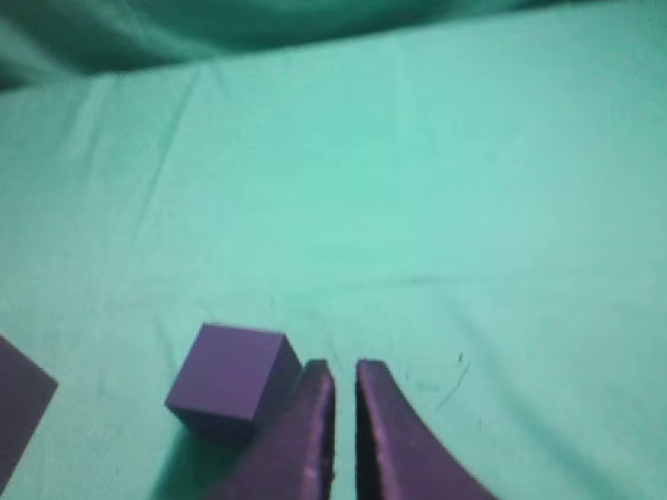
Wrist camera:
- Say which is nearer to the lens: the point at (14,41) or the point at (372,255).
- The point at (372,255).
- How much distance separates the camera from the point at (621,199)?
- 0.415 meters.
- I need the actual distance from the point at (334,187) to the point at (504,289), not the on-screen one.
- 0.174 meters.
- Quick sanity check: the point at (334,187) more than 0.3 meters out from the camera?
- Yes.
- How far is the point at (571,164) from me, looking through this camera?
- 0.447 meters.
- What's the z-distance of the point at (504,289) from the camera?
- 0.390 meters.
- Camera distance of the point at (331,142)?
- 0.536 meters.
